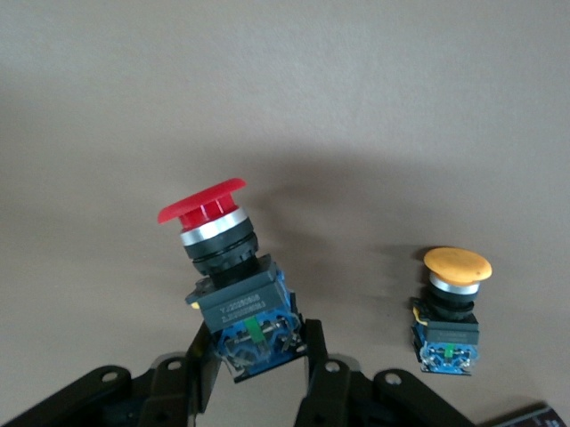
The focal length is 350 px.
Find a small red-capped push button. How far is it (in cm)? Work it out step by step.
Position in the image: (208, 205)
Opposite edges: (198, 193), (210, 221)
Apparent span = sqrt((210 - 198)**2 + (221 - 193)**2) = 30 px
True span ~ 1.2 cm
Distance = focal length * true span / apparent span = 350 * 1.2 / 30 = 14.0 cm
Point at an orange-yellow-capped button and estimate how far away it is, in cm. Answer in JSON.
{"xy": [460, 267], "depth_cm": 20.9}
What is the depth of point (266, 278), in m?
0.14
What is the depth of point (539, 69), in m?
0.20
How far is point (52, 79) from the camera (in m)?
0.24
